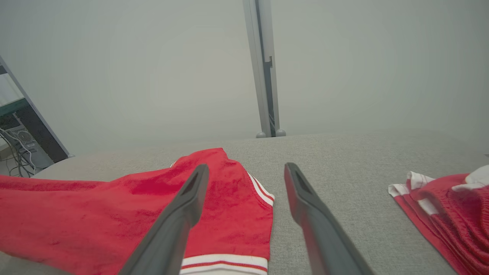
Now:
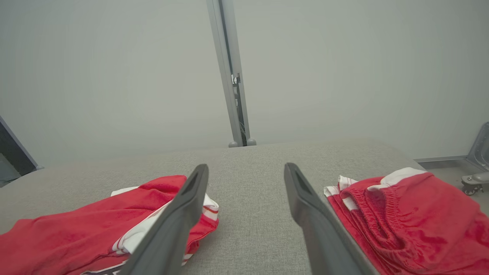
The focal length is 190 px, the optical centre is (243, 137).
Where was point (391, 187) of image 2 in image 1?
[486, 188]
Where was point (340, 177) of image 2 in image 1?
[412, 173]
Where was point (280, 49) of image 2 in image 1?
[318, 29]
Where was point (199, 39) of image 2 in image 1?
[229, 21]
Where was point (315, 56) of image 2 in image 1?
[358, 36]
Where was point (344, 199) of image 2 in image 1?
[419, 200]
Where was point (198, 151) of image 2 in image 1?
[230, 141]
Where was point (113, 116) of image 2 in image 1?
[140, 105]
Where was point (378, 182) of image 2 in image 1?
[463, 181]
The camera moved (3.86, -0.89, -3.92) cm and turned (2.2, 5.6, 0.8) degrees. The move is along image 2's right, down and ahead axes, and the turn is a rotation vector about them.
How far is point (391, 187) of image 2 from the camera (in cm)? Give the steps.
Match in image 1: (486, 188)
Lens distortion: too large to triangulate
Estimated depth ≈ 23.2 cm
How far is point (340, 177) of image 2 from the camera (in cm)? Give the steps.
Match in image 1: (412, 173)
Lens distortion: too large to triangulate
Estimated depth ≈ 28.5 cm
